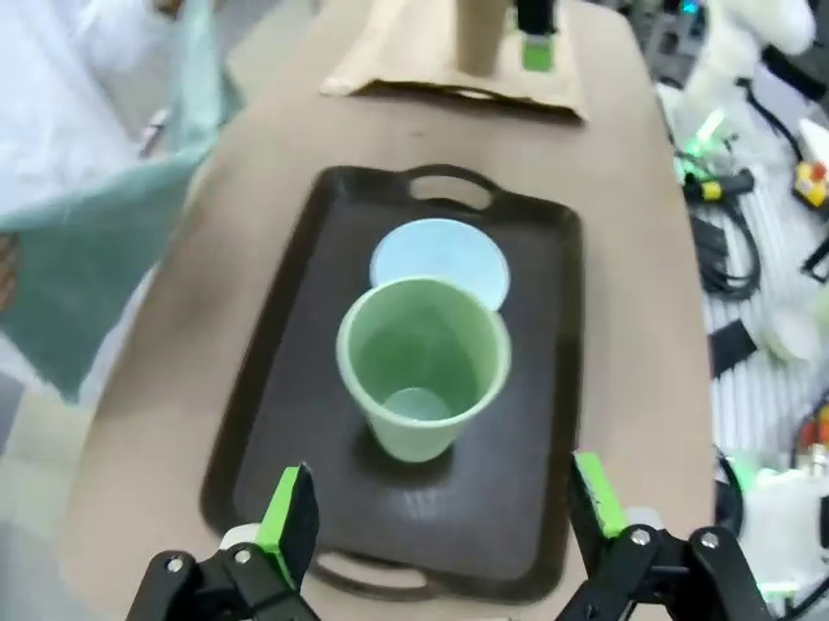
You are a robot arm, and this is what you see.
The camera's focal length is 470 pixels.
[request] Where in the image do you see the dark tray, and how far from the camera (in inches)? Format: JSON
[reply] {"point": [531, 428], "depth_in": 15.3}
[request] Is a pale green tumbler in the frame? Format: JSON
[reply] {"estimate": true}
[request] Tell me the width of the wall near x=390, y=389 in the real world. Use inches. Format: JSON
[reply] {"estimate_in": null}
